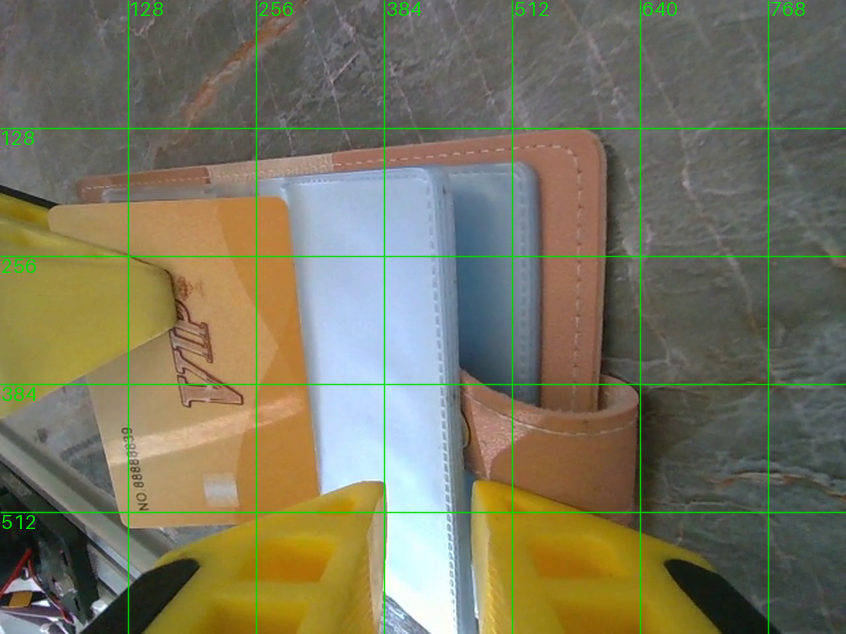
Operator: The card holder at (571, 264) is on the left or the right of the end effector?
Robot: right
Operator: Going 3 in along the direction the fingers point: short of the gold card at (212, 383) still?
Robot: No.
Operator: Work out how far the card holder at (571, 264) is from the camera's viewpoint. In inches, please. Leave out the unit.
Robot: 3
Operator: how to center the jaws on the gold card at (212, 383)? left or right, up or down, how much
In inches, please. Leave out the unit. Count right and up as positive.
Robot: [-2, 0]
